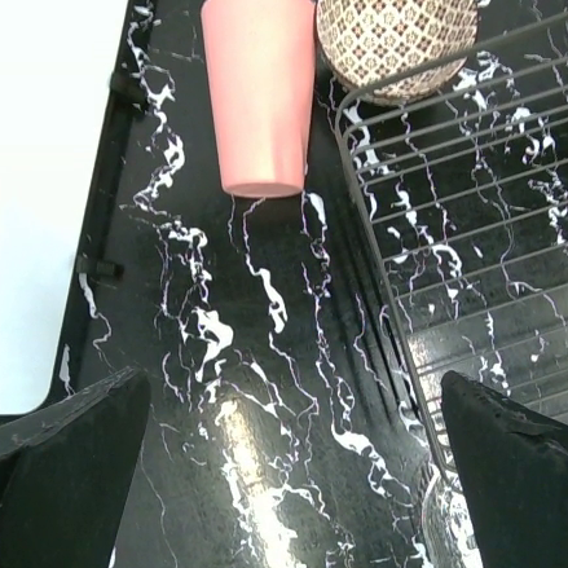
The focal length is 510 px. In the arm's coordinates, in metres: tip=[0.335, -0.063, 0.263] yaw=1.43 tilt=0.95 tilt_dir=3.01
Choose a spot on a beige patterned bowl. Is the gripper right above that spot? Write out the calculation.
Beige patterned bowl: at (371, 39)
Where the gripper would land: (303, 367)
Error right in the picture ≈ 0.044 m
Error up in the picture ≈ 0.218 m
Picture right, in the arm's axes = (cos(yaw), sin(yaw)) = (cos(1.43), sin(1.43)) = (0.140, 0.990)
Picture up, in the arm's axes = (-sin(yaw), cos(yaw)) = (-0.990, 0.140)
Move = error right × picture right + error up × picture up = 0.044 × (0.140, 0.990) + 0.218 × (-0.990, 0.140) = (-0.210, 0.074) m
Target = tip + move = (0.335, -0.063) + (-0.210, 0.074) = (0.125, 0.011) m
Distance to move = √((-0.210)² + 0.074²) = 0.223 m
Lined up (within 0.02 m)? 0.223 ≥ 0.02, so no
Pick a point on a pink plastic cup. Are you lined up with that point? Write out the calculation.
Pink plastic cup: at (259, 48)
Where the gripper would land: (303, 367)
Error right in the picture ≈ -0.031 m
Error up in the picture ≈ 0.215 m
Picture right, in the arm's axes = (cos(yaw), sin(yaw)) = (cos(1.43), sin(1.43)) = (0.140, 0.990)
Picture up, in the arm's axes = (-sin(yaw), cos(yaw)) = (-0.990, 0.140)
Move = error right × picture right + error up × picture up = -0.031 × (0.140, 0.990) + 0.215 × (-0.990, 0.140) = (-0.217, -0.001) m
Target = tip + move = (0.335, -0.063) + (-0.217, -0.001) = (0.118, -0.064) m
Distance to move = √((-0.217)² + (-0.001)²) = 0.217 m
Lined up (within 0.02 m)? 0.217 ≥ 0.02, so no
